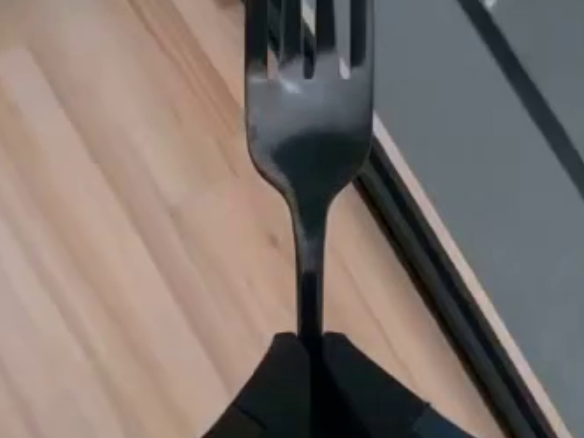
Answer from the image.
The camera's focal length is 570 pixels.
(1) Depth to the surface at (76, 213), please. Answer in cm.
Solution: 30.4
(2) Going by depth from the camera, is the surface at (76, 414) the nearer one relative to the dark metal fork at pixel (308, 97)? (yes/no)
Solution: no
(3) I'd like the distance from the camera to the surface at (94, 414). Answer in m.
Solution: 0.280
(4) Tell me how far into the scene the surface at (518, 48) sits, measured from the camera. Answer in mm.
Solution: 1559
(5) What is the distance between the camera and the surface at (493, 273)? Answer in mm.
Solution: 1354
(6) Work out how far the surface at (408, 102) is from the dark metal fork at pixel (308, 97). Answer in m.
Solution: 1.356
